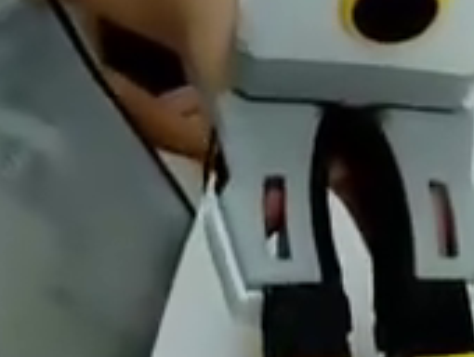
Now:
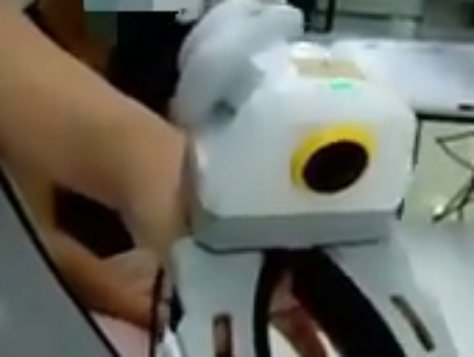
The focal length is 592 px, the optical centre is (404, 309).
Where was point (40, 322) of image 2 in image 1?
[87, 154]
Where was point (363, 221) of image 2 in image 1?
moved
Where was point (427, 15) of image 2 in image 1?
out of view
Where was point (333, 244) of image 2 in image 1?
moved
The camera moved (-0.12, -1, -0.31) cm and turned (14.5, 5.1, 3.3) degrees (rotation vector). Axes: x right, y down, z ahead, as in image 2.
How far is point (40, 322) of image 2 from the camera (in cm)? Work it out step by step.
Match in image 1: (87, 154)
Lens distortion: too large to triangulate
Estimated depth ≈ 28.6 cm
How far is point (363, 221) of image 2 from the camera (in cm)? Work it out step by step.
Match in image 1: it moved, so can't triangulate
Estimated depth ≈ 20.6 cm
